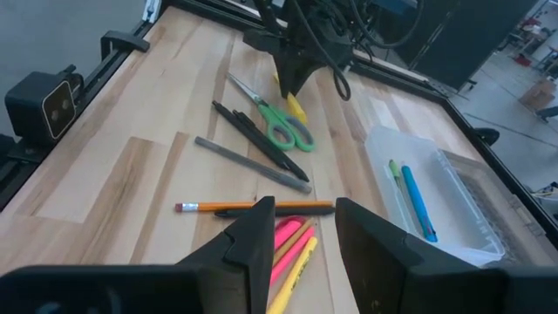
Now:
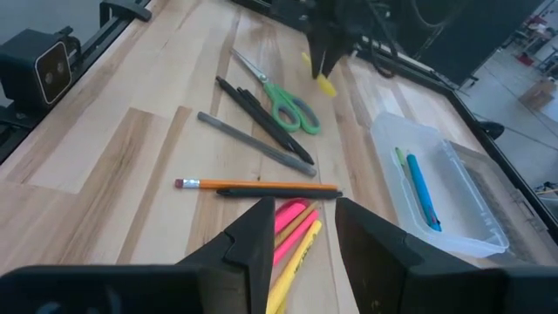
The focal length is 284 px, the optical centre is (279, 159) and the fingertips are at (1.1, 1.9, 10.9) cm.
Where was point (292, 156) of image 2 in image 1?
[287, 175]
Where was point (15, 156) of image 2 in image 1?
[24, 190]
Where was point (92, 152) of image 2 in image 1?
[96, 182]
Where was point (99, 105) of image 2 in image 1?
[101, 136]
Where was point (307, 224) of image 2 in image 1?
[303, 241]
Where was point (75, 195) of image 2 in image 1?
[80, 225]
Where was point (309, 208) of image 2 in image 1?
[304, 225]
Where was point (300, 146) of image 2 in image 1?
[295, 165]
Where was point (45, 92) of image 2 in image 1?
[52, 128]
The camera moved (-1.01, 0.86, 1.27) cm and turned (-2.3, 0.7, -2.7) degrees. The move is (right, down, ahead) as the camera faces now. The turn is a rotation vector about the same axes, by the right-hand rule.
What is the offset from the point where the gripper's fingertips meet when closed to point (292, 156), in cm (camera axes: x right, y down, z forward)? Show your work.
Match in image 1: (287, 175)
Lens distortion: small
With the camera's turn undone = (287, 175) rotated by (2.3, -0.7, 2.7) degrees = (283, 164)
Shift in x = 283 − 292 = -9 px, too small to triangulate
Depth by eye ≈ 33.9 cm
Right of the camera = (x − centre x) × depth / focal length = (292 − 279) × 33.9 / 284 = 1.6 cm
Down from the camera = (y − centre y) × depth / focal length = (156 − 159) × 33.9 / 284 = -0.4 cm
From the fingertips = (right, down, depth) − fingertips = (1.6, -0.4, 33.9) − (1.1, 1.9, 10.9) = (0.5, -2.3, 23.0) cm
Between the fingers? no
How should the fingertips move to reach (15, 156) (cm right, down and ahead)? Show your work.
Match in image 1: (24, 190)
Lens distortion: small
With the camera's turn undone = (24, 190) rotated by (2.3, -0.7, 2.7) degrees = (17, 167)
Shift in y = 167 − 156 = 11 px
Pixels from centre = 167 − 159 = 8 px
Depth = (focal length × move down − pixels from centre × move ahead) / shift = (284 × 0.86 − 8 × 1.27) / 11 = (244.24 − 10.16) / 11 = 234.08 / 11 = 21.3 cm
Right of the camera ≈ -20.1 cm
Down from the camera ≈ -0.2 cm
From the fingertips = (right, down, depth) − fingertips = (-20.1, -0.2, 21.3) − (1.1, 1.9, 10.9) = (-21.2, -2.1, 10.4) cm
Between the fingers? no
